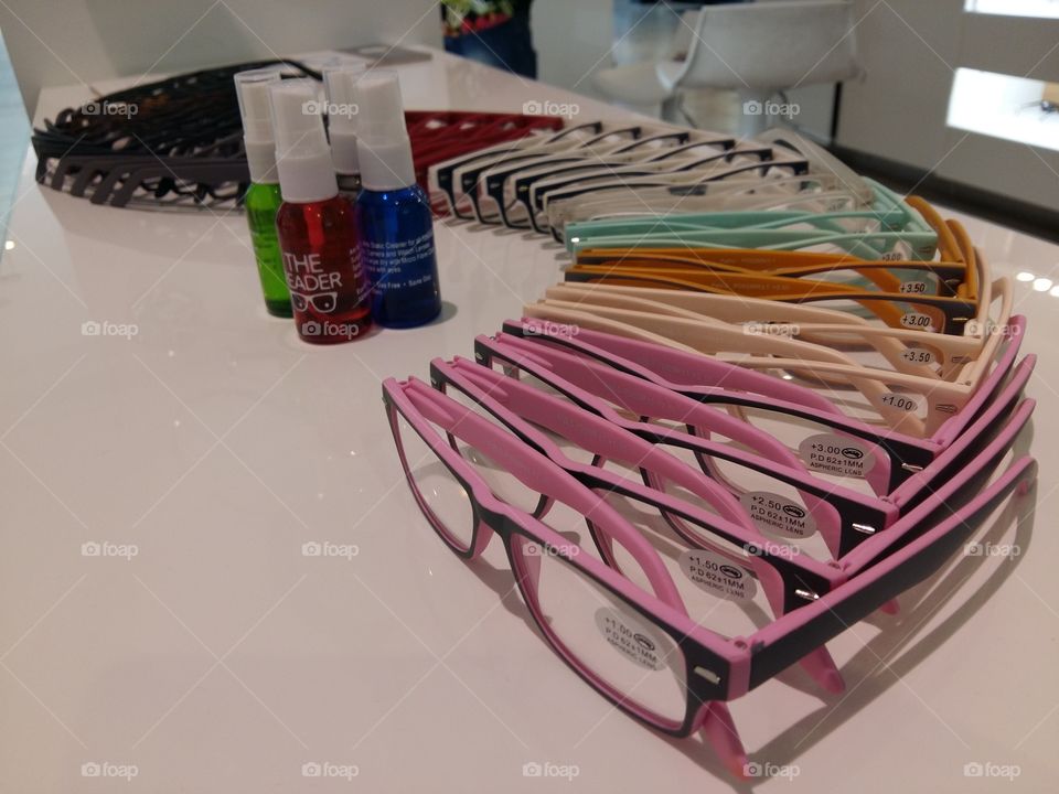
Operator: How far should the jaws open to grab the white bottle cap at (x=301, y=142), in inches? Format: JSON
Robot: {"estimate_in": 0.7}
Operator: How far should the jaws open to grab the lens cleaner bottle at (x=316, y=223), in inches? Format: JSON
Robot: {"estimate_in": 1.1}
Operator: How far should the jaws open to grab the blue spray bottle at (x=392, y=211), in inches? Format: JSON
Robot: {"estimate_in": 1.1}
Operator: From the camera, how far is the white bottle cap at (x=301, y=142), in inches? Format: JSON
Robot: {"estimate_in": 15.7}
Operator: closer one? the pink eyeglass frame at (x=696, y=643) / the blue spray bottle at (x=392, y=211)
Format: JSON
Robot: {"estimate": "pink eyeglass frame"}
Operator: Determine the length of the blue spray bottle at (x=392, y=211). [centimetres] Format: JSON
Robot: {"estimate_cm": 9.5}
